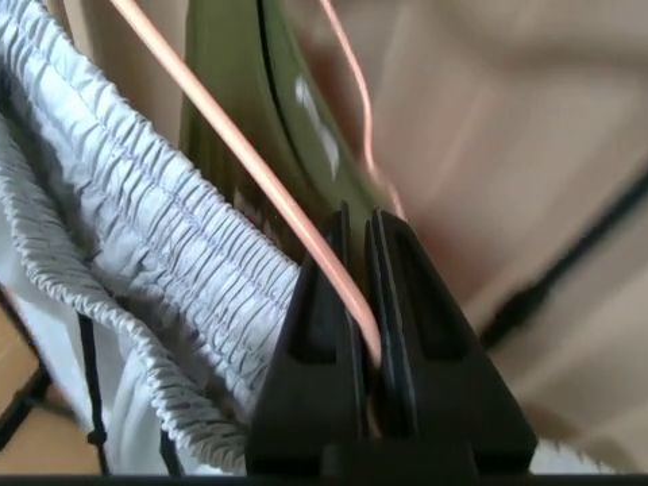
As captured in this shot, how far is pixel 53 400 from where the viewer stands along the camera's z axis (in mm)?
997

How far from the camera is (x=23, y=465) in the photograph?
0.92 metres

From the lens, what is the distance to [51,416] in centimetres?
97.0

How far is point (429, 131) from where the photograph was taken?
52.2cm

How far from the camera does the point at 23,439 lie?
94.0 centimetres

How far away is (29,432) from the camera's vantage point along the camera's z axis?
94.7cm
